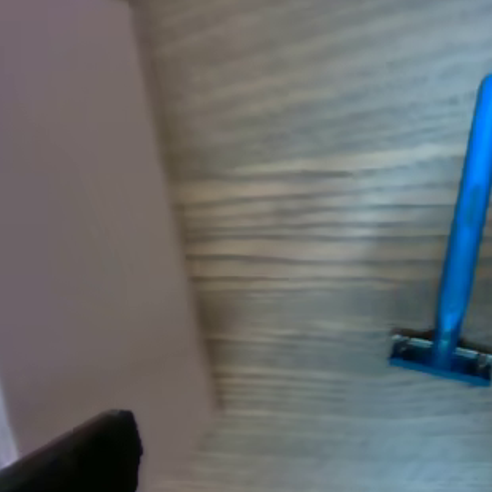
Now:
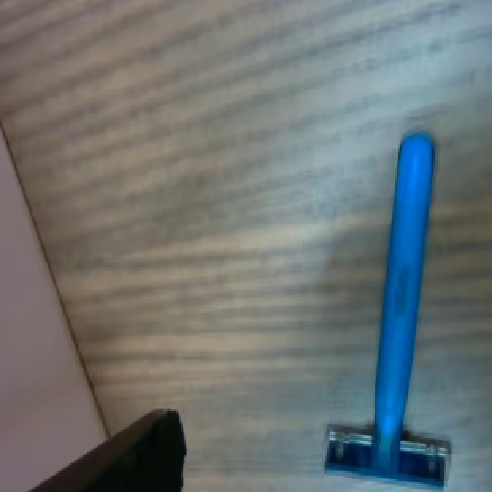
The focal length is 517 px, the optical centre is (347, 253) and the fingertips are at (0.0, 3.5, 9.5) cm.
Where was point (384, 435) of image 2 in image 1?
[442, 341]
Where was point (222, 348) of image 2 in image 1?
[308, 255]
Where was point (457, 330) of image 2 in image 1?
out of view
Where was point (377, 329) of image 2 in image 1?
[444, 246]
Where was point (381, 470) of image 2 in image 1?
[436, 371]
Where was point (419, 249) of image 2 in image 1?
[489, 175]
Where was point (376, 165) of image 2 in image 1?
[457, 103]
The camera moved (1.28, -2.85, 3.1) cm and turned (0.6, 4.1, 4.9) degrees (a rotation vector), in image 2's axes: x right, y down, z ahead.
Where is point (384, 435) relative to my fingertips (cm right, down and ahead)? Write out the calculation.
Same point in image 1: (442, 341)
Lens distortion: small
Corrected for the turn = (442, 341) rotated by (-0.6, -4.1, -4.9) degrees = (412, 339)
Disparity in y = 339 - 435 = -96 px
Pixels from centre = 339 - 253 = 86 px
Depth = (focal length * move down - pixels from centre * move ahead) / disparity = (517 * (-2.85) - 86 * 3.1) / (-96) = (-1473.45 - 266.6) / (-96) = -1740.05 / (-96) = 18.1 cm
Right of the camera = (x - centre x) * depth / focal length = (384 - 347) * 18.1 / 517 = 1.3 cm
Down from the camera = (y - centre y) * depth / focal length = (435 - 253) * 18.1 / 517 = 6.4 cm
From the fingertips = (right, down, depth) - fingertips = (1.3, 6.4, 18.1) - (0.0, 3.5, 9.5) = (1.3, 2.9, 8.6) cm
If I closed now, would that point be between the fingertips? no
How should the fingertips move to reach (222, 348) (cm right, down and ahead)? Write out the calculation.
Same point in image 1: (308, 255)
Lens distortion: small
Corrected for the turn = (308, 255) rotated by (-0.6, -4.1, -4.9) degrees = (271, 265)
Disparity in y = 265 - 348 = -83 px
Pixels from centre = 265 - 253 = 12 px
Depth = (focal length * move down - pixels from centre * move ahead) / disparity = (517 * (-2.85) - 12 * 3.1) / (-83) = (-1473.45 - 37.2) / (-83) = -1510.65 / (-83) = 18.2 cm
Right of the camera = (x - centre x) * depth / focal length = (222 - 347) * 18.2 / 517 = -4.4 cm
Down from the camera = (y - centre y) * depth / focal length = (348 - 253) * 18.2 / 517 = 3.3 cm
From the fingertips = (right, down, depth) - fingertips = (-4.4, 3.3, 18.2) - (0.0, 3.5, 9.5) = (-4.4, -0.2, 8.7) cm
If I closed now, would that point be between the fingertips? no
